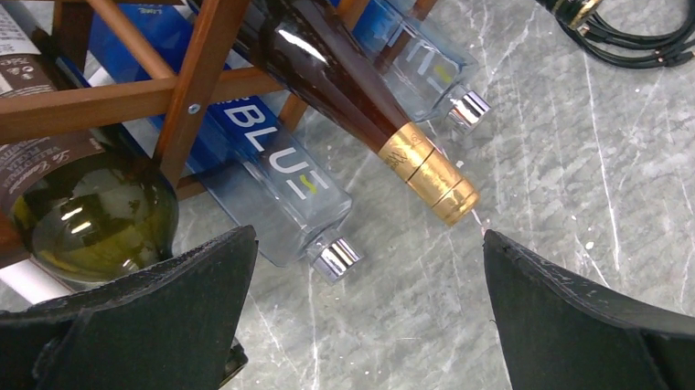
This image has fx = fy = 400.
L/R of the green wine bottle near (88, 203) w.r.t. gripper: left
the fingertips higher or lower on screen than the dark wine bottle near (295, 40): lower
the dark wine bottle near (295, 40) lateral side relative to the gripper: left
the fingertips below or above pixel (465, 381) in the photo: above
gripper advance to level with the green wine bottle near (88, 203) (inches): 1.5
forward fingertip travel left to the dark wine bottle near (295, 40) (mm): 137
